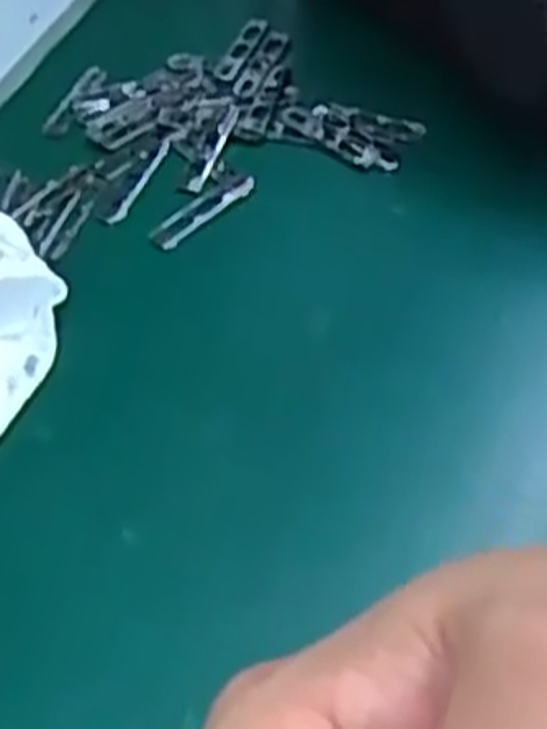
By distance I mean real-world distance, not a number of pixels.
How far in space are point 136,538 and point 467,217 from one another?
0.163 metres

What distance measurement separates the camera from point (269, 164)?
0.413 meters

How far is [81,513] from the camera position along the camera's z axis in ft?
1.059

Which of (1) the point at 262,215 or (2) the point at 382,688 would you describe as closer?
(2) the point at 382,688

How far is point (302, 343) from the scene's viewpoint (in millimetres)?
354

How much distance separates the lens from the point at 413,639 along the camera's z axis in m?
0.152

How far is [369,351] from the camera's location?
1.145ft

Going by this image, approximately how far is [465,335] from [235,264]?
81 mm

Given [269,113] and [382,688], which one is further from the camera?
[269,113]

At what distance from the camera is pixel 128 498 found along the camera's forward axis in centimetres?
32.5

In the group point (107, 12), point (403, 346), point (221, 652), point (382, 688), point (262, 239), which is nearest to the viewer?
point (382, 688)

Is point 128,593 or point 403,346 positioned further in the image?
point 403,346

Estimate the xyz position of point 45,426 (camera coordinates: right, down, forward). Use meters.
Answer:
(-0.070, 0.019, 0.343)

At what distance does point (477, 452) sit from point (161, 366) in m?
0.099

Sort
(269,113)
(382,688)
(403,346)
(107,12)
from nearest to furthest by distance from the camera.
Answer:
1. (382,688)
2. (403,346)
3. (269,113)
4. (107,12)

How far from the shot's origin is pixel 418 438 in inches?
13.04

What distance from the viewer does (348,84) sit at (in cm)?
42.6

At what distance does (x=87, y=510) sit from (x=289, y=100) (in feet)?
0.620

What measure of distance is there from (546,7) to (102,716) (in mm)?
253

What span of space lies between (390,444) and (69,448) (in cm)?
9.5

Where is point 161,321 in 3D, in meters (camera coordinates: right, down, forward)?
(-0.036, -0.014, 0.361)

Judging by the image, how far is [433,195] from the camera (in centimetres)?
40.1

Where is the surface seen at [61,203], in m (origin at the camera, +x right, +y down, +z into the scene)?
(-0.077, -0.059, 0.409)
